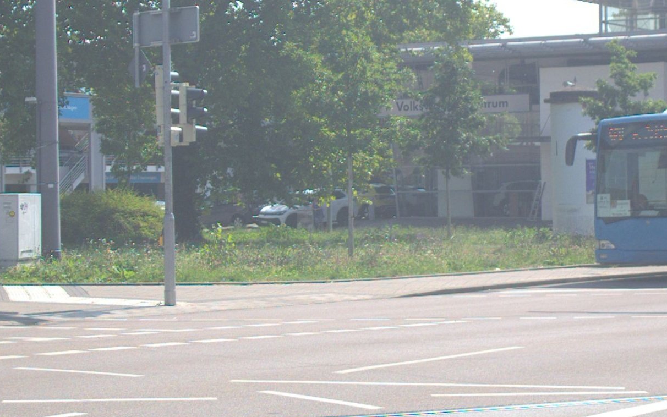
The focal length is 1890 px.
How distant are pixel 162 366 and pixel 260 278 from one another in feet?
49.1

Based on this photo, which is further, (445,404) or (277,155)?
(277,155)

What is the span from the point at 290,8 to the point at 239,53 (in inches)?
75.3

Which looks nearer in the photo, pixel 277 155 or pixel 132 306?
pixel 132 306

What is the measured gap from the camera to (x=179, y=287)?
28.9 meters

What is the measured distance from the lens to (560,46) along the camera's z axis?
7630cm

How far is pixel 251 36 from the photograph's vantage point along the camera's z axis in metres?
48.0

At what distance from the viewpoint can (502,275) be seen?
32.5m

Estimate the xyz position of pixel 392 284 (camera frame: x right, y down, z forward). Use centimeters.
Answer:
(96, 122, 3049)

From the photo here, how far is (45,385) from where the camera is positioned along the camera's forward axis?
46.8 feet

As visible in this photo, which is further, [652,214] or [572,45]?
[572,45]

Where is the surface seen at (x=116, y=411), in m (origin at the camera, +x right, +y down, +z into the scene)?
(-1.49, 1.38, 12.86)

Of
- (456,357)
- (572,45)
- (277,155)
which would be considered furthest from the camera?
(572,45)

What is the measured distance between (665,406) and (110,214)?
147ft

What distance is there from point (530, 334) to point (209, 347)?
11.1ft

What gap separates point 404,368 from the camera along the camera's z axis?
1545 centimetres

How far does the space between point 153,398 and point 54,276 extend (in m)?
17.0

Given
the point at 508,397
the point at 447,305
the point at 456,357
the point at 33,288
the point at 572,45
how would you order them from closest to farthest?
the point at 508,397 < the point at 456,357 < the point at 447,305 < the point at 33,288 < the point at 572,45

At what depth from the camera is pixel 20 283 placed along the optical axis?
2925 centimetres

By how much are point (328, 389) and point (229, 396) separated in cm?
85

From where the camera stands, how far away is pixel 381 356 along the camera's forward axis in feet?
54.7

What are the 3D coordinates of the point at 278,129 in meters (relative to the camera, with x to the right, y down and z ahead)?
(-1.62, -2.32, 55.37)

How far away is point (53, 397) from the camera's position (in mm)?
13741
